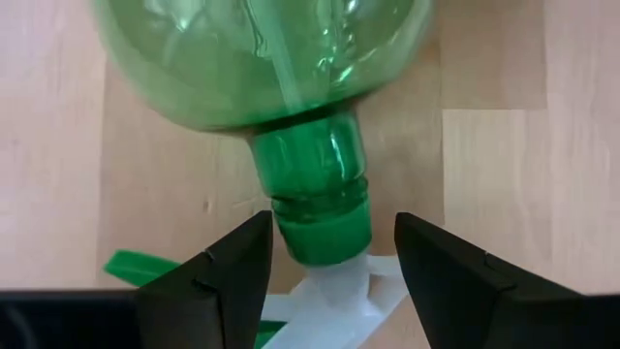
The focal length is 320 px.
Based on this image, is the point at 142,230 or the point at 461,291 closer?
the point at 461,291

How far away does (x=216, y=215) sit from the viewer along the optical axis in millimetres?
125

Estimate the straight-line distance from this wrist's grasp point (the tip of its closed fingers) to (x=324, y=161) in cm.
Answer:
2.8

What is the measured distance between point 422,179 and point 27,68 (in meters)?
0.166

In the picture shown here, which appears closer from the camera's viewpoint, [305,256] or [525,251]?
[305,256]

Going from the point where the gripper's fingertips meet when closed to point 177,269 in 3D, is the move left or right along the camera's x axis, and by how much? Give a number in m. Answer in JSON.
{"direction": "left", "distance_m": 0.038}

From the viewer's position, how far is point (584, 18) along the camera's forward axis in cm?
13.9

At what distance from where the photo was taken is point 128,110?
0.126m

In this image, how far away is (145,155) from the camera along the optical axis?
0.125 meters

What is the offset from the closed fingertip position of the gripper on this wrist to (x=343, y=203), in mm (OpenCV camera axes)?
(0, -9, -13)

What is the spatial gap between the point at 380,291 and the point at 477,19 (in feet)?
0.404

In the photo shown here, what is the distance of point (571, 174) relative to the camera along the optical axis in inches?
5.24

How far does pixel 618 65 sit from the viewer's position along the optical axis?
0.452ft

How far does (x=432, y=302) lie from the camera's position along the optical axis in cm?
8.1

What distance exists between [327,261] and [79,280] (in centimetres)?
9.8

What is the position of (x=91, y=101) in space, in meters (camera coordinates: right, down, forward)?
(-0.087, -0.029, 0.125)

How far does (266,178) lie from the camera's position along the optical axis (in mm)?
97

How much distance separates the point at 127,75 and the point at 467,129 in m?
0.142

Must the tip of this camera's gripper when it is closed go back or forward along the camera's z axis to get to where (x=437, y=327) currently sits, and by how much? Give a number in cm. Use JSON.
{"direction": "back", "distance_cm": 3.0}

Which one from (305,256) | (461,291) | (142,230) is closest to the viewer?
(461,291)

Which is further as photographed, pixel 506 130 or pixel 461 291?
pixel 506 130

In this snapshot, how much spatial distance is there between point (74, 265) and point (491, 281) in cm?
14.1

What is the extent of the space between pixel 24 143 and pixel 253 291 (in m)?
0.114

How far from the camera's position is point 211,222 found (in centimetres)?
12.4

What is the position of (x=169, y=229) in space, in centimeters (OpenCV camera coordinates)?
(-5.5, 2.2, 12.3)

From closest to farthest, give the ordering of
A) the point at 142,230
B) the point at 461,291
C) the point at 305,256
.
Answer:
the point at 461,291 → the point at 305,256 → the point at 142,230

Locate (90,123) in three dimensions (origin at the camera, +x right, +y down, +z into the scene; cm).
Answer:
(-8.7, -2.0, 12.5)
